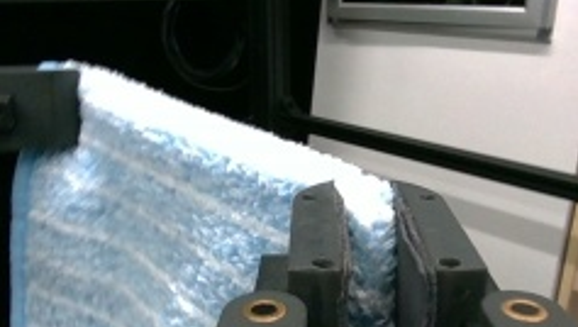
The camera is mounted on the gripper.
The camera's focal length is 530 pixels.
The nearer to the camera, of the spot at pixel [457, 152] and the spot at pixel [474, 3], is the spot at pixel [457, 152].
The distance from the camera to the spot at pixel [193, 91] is 139.5 cm.
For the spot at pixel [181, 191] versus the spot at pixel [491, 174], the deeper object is the spot at pixel [491, 174].
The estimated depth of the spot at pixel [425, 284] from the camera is 7.6 cm.
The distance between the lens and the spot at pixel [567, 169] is 117.0 cm.
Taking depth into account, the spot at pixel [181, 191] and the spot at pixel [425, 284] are 8.4 cm apart.
